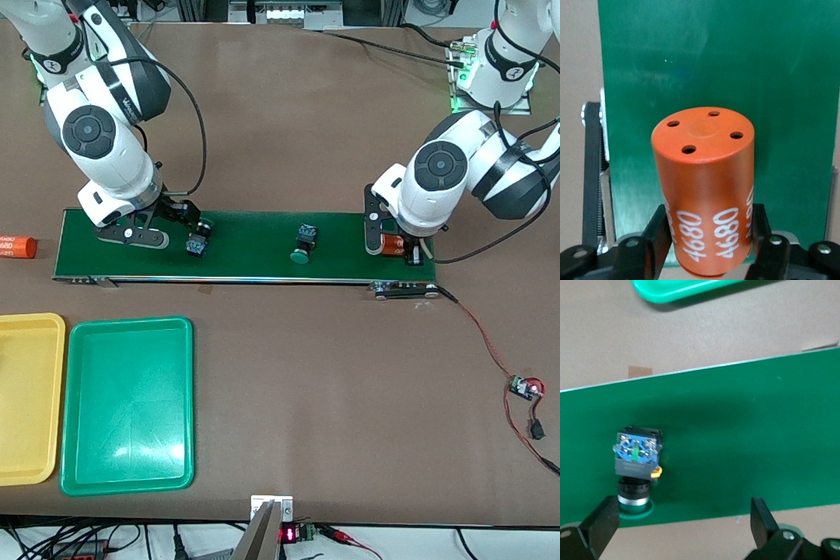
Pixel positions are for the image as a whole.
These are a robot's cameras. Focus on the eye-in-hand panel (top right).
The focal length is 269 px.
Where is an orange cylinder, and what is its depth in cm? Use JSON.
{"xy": [707, 190], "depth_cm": 10.5}
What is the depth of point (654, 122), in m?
0.168
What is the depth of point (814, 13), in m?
0.160
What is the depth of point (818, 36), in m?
0.163
